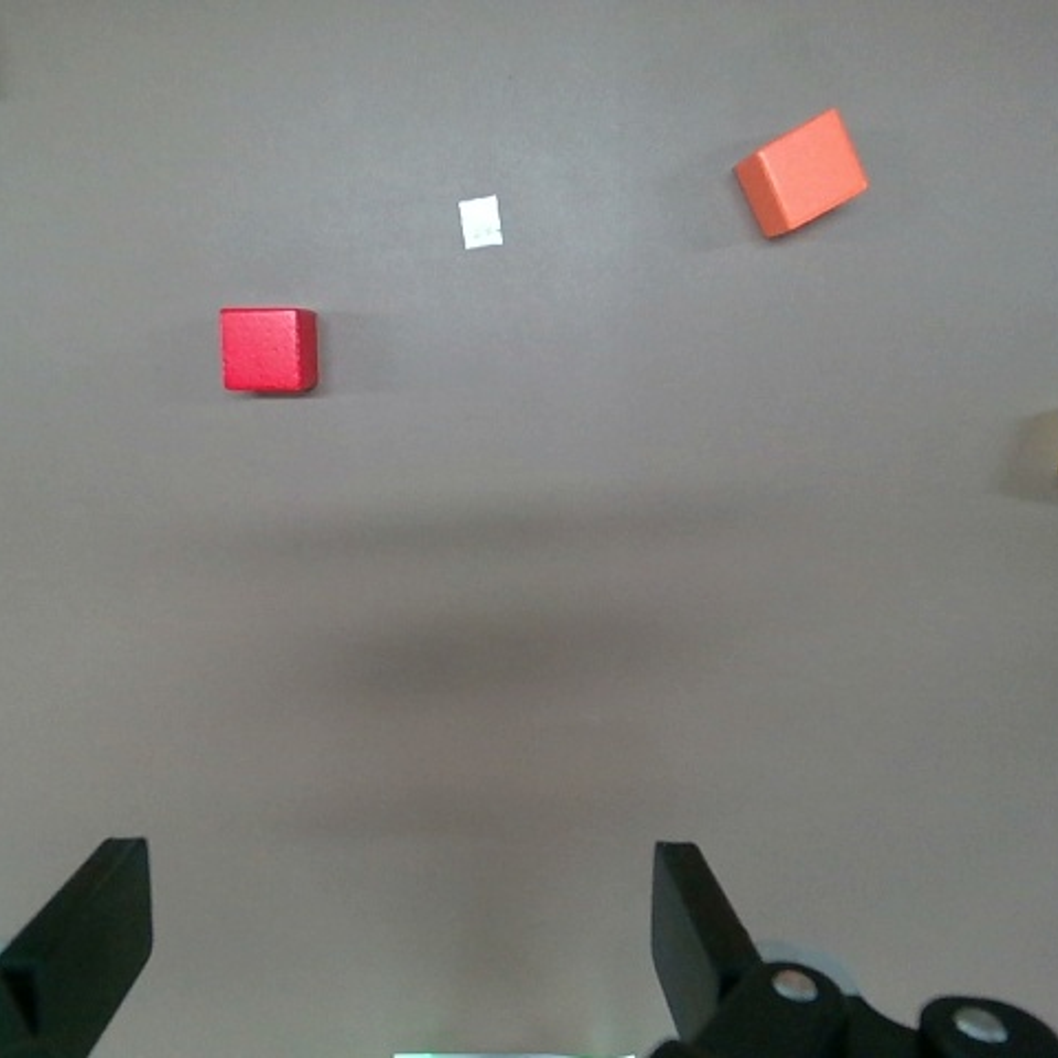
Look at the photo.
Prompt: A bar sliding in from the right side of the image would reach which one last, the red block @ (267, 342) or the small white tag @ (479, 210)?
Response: The red block.

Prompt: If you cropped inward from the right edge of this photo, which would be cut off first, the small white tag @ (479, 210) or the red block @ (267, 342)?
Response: The small white tag.

